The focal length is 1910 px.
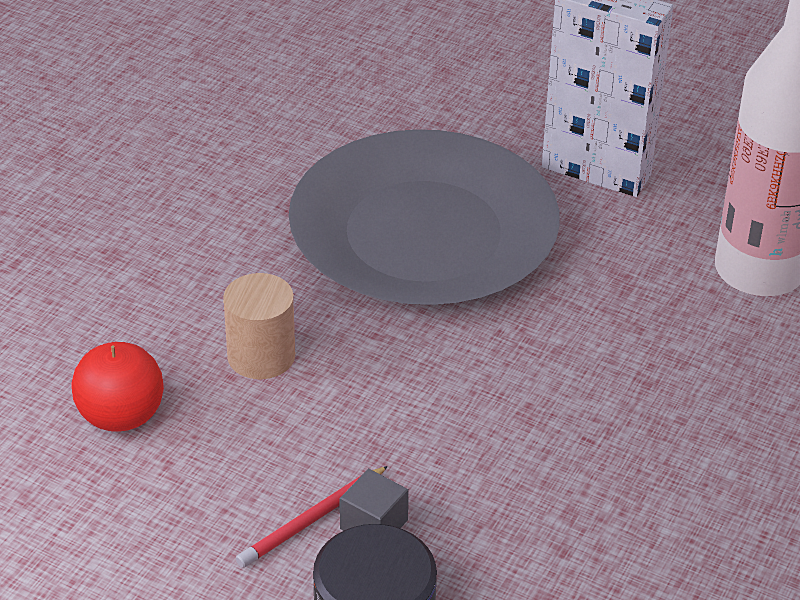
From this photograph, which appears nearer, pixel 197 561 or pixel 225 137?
pixel 197 561

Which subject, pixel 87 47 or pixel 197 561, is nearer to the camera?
pixel 197 561

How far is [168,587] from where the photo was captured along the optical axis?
4.405 ft

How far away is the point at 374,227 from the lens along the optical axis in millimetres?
1624

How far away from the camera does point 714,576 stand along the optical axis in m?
1.36

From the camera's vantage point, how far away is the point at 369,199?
165.1 centimetres

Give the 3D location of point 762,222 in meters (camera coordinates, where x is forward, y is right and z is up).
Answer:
(1.523, 0.288, 0.062)

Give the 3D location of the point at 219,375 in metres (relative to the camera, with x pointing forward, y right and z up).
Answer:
(1.497, -0.141, -0.059)

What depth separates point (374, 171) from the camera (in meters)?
1.67

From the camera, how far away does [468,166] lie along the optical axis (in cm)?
167.4

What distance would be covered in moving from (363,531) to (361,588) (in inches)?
1.99

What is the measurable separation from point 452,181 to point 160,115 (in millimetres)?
281

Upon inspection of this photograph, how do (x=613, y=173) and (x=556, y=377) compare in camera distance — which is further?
(x=613, y=173)

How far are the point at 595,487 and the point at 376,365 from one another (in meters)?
0.21

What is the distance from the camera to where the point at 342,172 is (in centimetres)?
166.0

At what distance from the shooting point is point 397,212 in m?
1.64

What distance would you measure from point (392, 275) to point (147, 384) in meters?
0.26
